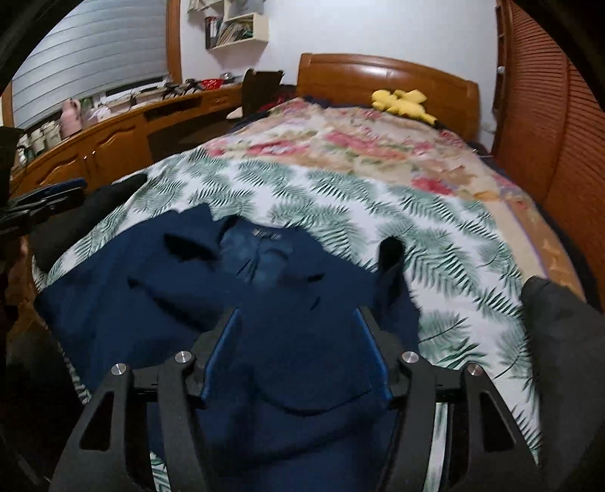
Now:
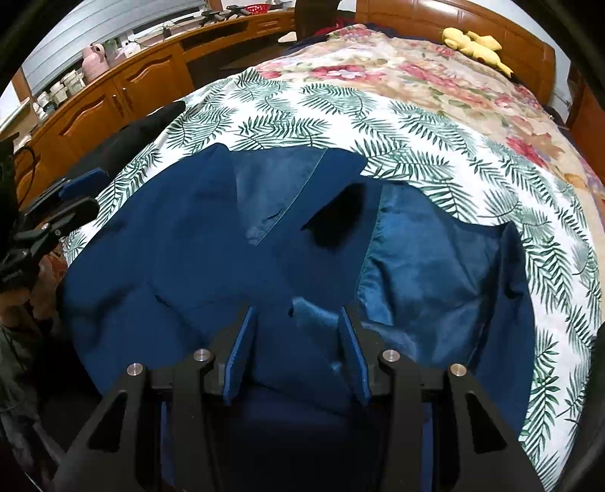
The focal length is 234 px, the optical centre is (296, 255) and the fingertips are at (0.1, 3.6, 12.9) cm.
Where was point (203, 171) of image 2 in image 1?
[161, 227]
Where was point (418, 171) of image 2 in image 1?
[319, 219]
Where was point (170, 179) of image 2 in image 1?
[136, 234]
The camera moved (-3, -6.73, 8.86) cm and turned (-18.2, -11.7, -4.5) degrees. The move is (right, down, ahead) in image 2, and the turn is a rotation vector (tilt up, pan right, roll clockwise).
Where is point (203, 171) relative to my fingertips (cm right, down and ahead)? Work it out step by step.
Same point in image 1: (161, 227)
Lens distortion: too large to triangulate
Depth ≈ 24.2 cm
Right of the camera ≈ -10.7 cm
Down from the camera ≈ -9.7 cm
From the fingertips = (right, down, depth) - fingertips = (-10.7, -9.7, 24.2) - (0.1, 3.6, 12.9) = (-10.8, -13.3, 11.3) cm
Would closing now pinch that exact spot? no
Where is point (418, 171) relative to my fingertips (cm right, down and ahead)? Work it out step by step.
Same point in image 1: (319, 219)
Lens distortion: too large to triangulate
Depth ≈ 25.6 cm
Right of the camera ≈ 15.6 cm
Down from the camera ≈ -10.8 cm
From the fingertips = (right, down, depth) - fingertips = (15.6, -10.8, 25.6) - (0.1, 3.6, 12.9) = (15.5, -14.4, 12.7) cm
Would closing now pinch that exact spot? no
